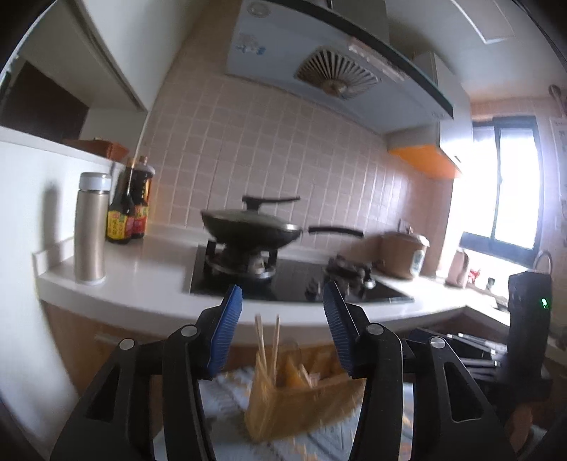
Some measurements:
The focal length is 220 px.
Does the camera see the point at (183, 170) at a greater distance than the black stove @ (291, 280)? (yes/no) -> Yes
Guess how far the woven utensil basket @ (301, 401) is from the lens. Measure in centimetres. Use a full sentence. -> The distance from the camera to the woven utensil basket @ (301, 401) is 19.5 cm.
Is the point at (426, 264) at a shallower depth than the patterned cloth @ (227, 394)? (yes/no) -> No
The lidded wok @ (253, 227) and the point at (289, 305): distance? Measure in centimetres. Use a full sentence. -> The distance separating the lidded wok @ (253, 227) and the point at (289, 305) is roughly 20.3 cm.
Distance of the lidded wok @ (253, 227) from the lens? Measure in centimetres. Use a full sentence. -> From the viewpoint of this photo, the lidded wok @ (253, 227) is 52.4 cm away.
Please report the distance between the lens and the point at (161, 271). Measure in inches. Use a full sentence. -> Measured from the camera, the point at (161, 271) is 18.0 in away.
